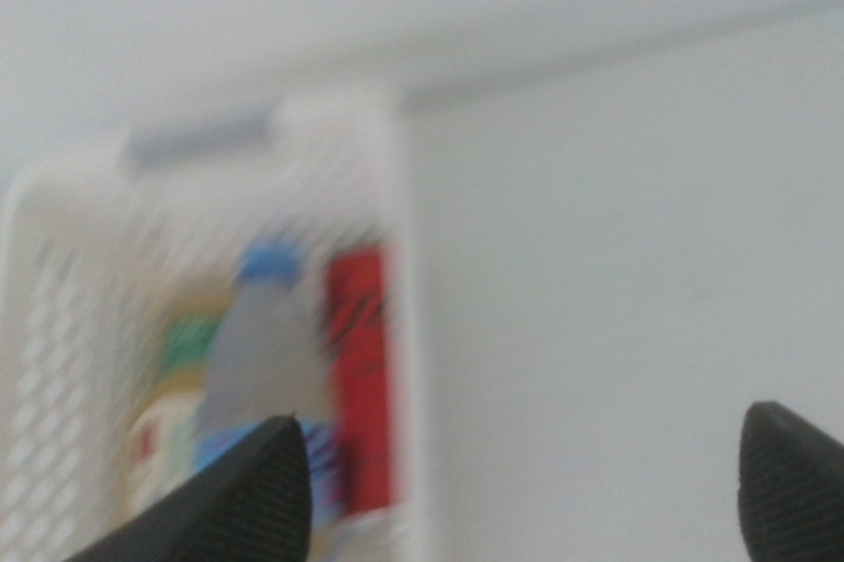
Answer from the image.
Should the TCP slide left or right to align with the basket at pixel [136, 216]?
Left
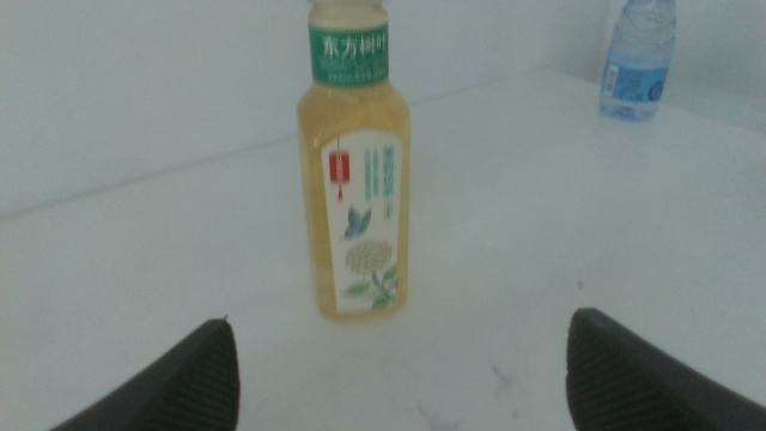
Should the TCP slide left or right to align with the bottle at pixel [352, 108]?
Left
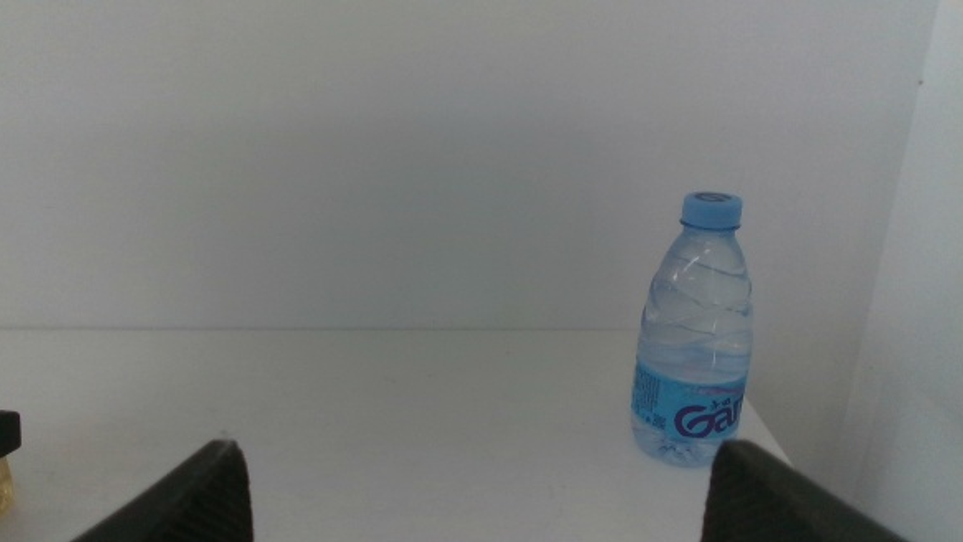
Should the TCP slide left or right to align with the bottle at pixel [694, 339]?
Right
